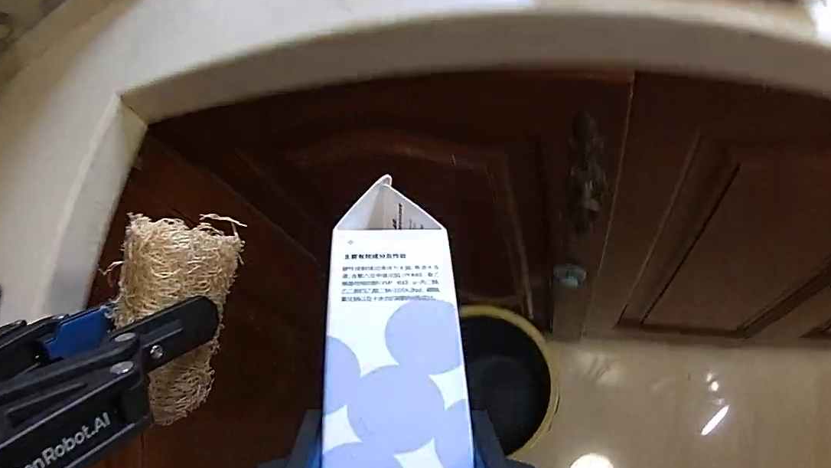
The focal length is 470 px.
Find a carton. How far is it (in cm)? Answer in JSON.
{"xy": [394, 372], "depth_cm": 11.5}
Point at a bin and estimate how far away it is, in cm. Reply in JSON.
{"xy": [510, 378], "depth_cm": 85.4}
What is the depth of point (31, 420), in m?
0.081
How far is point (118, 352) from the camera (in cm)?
12.0
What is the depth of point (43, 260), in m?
0.251
